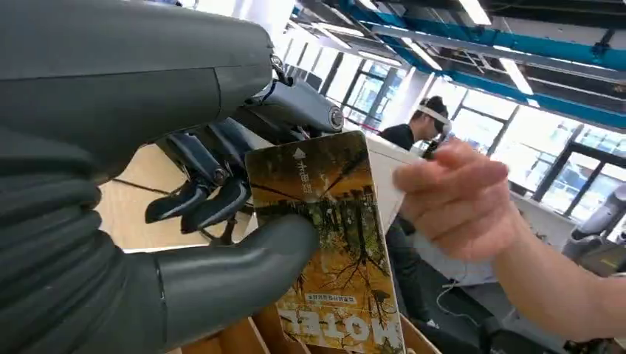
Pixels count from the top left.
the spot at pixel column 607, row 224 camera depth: 149.5 centimeters
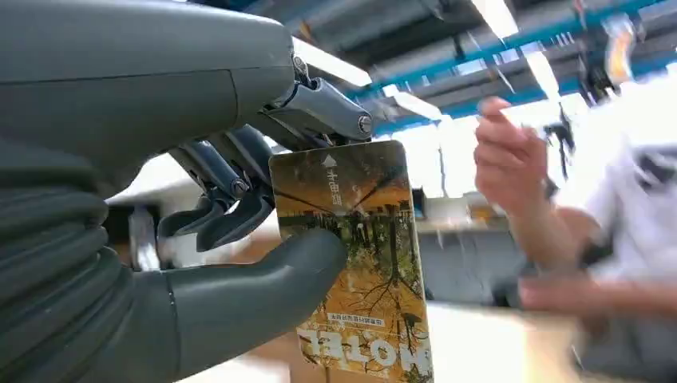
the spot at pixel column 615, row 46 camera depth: 161.9 centimeters
